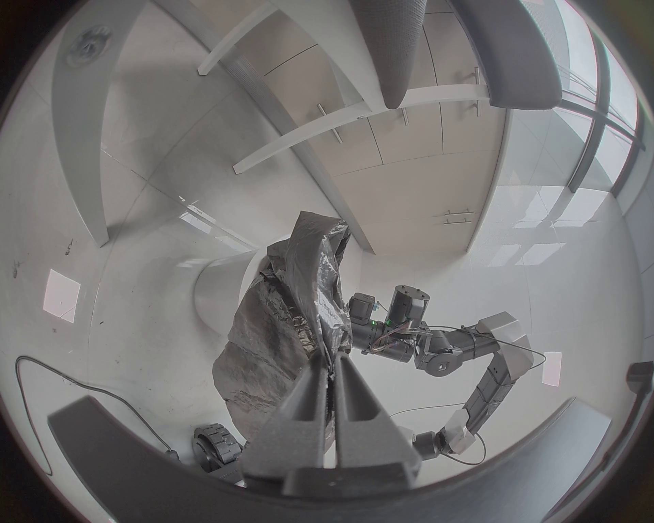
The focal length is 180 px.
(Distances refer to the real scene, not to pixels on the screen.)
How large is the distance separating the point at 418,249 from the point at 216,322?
1219 millimetres

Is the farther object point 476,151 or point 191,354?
point 476,151

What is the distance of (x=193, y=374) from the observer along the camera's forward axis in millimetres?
292

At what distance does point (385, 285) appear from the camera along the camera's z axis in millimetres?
1217

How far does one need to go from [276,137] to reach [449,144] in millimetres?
611

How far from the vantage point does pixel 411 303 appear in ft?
0.77

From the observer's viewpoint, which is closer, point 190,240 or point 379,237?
point 190,240

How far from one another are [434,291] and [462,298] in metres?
0.19

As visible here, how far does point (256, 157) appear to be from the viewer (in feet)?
1.22

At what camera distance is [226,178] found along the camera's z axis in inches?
15.68

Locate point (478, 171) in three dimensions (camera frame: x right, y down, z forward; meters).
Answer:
(0.578, -0.343, 0.497)

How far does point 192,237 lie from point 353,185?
63.4 centimetres

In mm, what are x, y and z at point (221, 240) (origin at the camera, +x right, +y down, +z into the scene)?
(-257, -53, 393)

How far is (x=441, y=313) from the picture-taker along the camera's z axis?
3.171 ft

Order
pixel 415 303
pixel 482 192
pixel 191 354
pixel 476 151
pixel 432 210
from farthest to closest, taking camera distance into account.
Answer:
1. pixel 432 210
2. pixel 482 192
3. pixel 476 151
4. pixel 191 354
5. pixel 415 303

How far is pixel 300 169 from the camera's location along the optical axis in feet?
2.29

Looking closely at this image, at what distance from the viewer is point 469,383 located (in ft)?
2.20

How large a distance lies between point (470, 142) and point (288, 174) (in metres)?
0.66

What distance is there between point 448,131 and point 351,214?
0.66m

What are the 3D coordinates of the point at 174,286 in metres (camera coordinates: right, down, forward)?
(-0.308, 0.049, 0.288)

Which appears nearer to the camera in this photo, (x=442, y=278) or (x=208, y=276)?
(x=208, y=276)

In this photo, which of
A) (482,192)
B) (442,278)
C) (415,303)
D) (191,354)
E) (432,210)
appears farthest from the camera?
(442,278)

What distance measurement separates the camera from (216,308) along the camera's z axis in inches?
10.06
